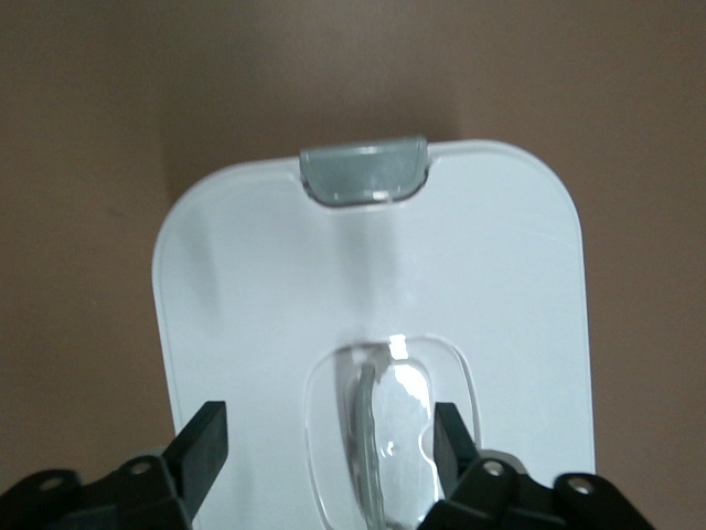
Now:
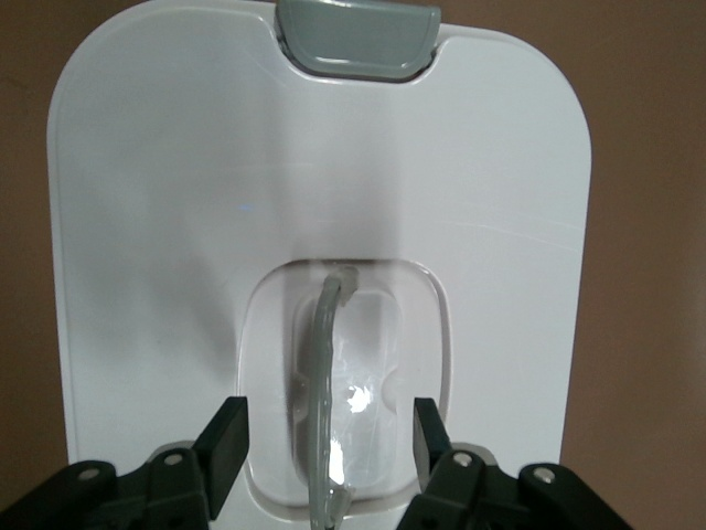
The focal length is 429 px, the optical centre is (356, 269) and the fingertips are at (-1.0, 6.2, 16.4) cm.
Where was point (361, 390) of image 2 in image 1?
[405, 444]
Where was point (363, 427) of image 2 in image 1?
[411, 474]
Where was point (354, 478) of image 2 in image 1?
[409, 517]
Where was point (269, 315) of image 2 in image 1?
[325, 392]
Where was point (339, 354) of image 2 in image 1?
[382, 417]
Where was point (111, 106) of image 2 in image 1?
[194, 254]
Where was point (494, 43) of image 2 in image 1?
[477, 153]
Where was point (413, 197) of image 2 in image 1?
[427, 286]
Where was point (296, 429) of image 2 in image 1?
[356, 478]
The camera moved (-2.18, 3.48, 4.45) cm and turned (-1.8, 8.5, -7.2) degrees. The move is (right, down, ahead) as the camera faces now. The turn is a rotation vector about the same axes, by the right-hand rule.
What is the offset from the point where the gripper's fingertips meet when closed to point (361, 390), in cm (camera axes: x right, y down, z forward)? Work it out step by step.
Same point in image 1: (405, 444)
Lens distortion: small
With the camera's turn undone = (405, 444) rotated by (1.8, -8.5, 7.2) degrees = (320, 429)
Disparity in x = 320 - 361 = -41 px
Pixels from centre = 320 - 356 = -36 px
Depth = (focal length * move right - pixels from centre * move ahead) / disparity = (429 * (-2.18) - (-36) * 4.45) / (-41) = (-935.22 - (-160.2)) / (-41) = -775.02 / (-41) = 18.9 cm
Right of the camera = (x - centre x) * depth / focal length = (361 - 356) * 18.9 / 429 = 0.2 cm
Down from the camera = (y - centre y) * depth / focal length = (390 - 269) * 18.9 / 429 = 5.3 cm
Offset = (right, down, depth) - fingertips = (0.2, 5.3, 18.9) - (-1.0, 6.2, 16.4) = (1.2, -0.9, 2.5) cm
Would the fingertips close on that exact spot? no
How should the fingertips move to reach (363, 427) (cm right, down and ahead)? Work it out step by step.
Same point in image 1: (411, 474)
Lens distortion: small
With the camera's turn undone = (411, 474) rotated by (1.8, -8.5, 7.2) degrees = (322, 458)
Disparity in x = 322 - 363 = -41 px
Pixels from centre = 322 - 356 = -34 px
Depth = (focal length * move right - pixels from centre * move ahead) / disparity = (429 * (-2.18) - (-34) * 4.45) / (-41) = (-935.22 - (-151.3)) / (-41) = -783.92 / (-41) = 19.1 cm
Right of the camera = (x - centre x) * depth / focal length = (363 - 356) * 19.1 / 429 = 0.3 cm
Down from the camera = (y - centre y) * depth / focal length = (427 - 269) * 19.1 / 429 = 7.0 cm
Offset = (right, down, depth) - fingertips = (0.3, 7.0, 19.1) - (-1.0, 6.2, 16.4) = (1.3, 0.8, 2.7) cm
Would the fingertips close on that exact spot? no
